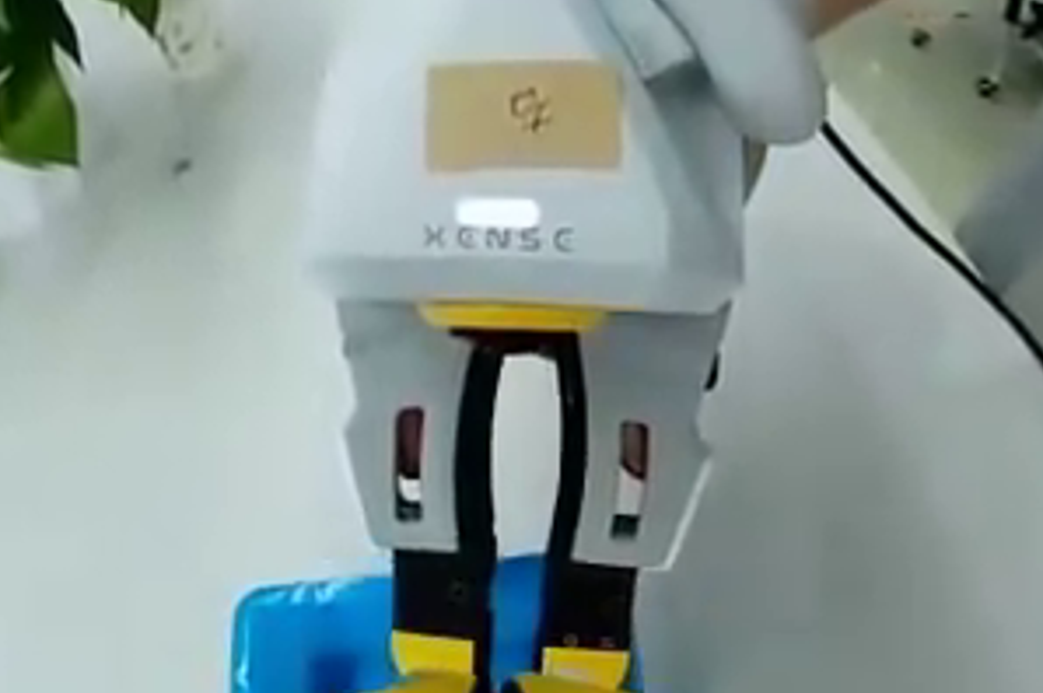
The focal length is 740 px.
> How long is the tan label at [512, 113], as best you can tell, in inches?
roughly 1.0 in
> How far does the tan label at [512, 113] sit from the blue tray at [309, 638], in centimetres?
roughly 20.7 cm
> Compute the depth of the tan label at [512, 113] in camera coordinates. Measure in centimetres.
roughly 9.2 cm
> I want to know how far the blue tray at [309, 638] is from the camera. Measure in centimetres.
roughly 23.7 cm
